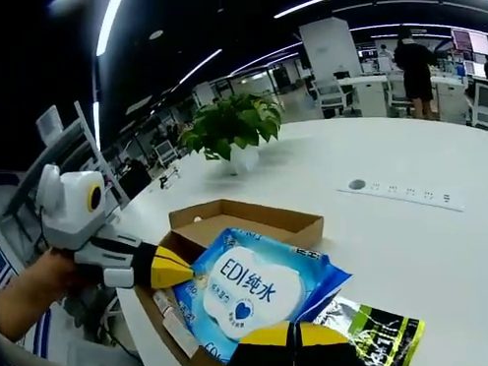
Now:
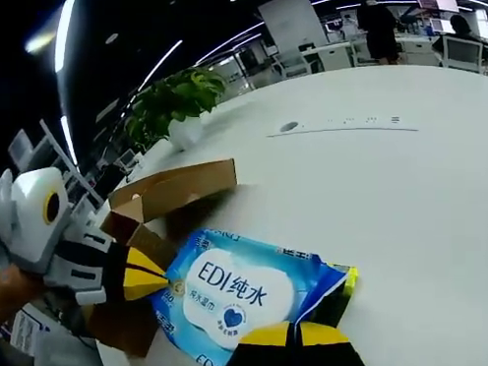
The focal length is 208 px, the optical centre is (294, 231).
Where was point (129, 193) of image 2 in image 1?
[191, 215]
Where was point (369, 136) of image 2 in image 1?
[426, 213]
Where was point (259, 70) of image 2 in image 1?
[290, 89]
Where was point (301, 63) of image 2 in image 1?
[337, 92]
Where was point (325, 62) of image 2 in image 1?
[360, 95]
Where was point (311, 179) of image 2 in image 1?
[386, 248]
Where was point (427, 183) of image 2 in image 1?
[464, 263]
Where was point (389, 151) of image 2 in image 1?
[441, 231]
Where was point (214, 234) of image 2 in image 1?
moved
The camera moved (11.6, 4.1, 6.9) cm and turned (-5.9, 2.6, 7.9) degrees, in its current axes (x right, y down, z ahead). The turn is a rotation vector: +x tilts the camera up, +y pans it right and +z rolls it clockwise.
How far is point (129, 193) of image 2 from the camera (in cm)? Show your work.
In image 1: (191, 215)
Lens distortion: too large to triangulate
Estimated depth: about 37.1 cm
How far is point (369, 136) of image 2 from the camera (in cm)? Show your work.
In image 1: (426, 213)
Lens distortion: too large to triangulate
Estimated depth: about 27.7 cm
